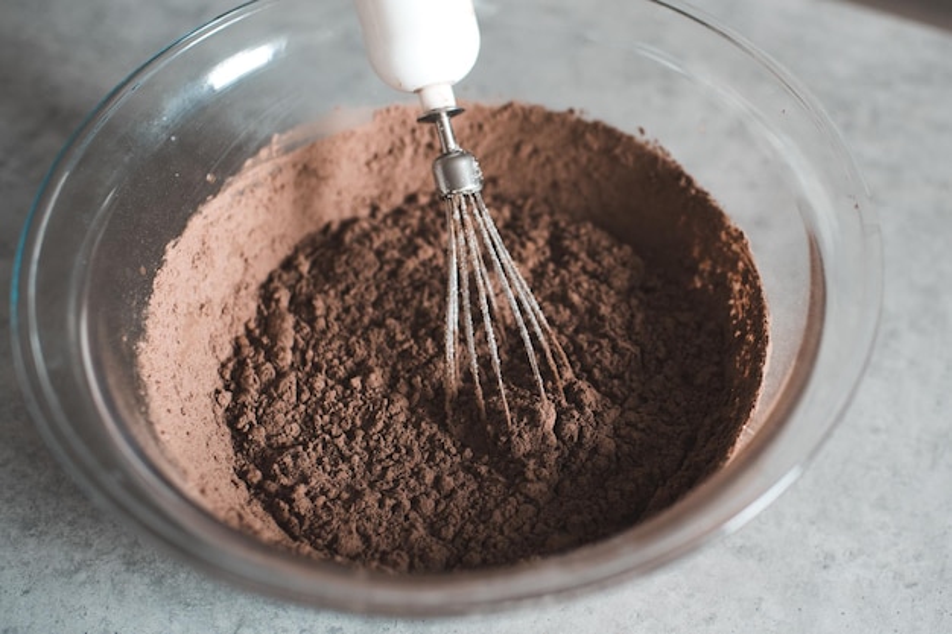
From the viewpoint of this photo, the metal whisk wire at [485, 282] is 46.5 cm away.
The brown powder at [383, 347] appears at a camera distance of 45.3 cm.
The spot at pixel [495, 429] sits 43.0 cm from the camera.
The distance of the metal whisk wire at [485, 282] from the brown powder at [383, 347] is about 3.8 cm.
Measured from the camera, the spot at pixel [601, 155] is 49.4 cm away.
Measured from the camera, the spot at pixel [709, 137] is 49.2 cm away.
The spot at pixel [160, 119] is at a depth of 46.1 cm.
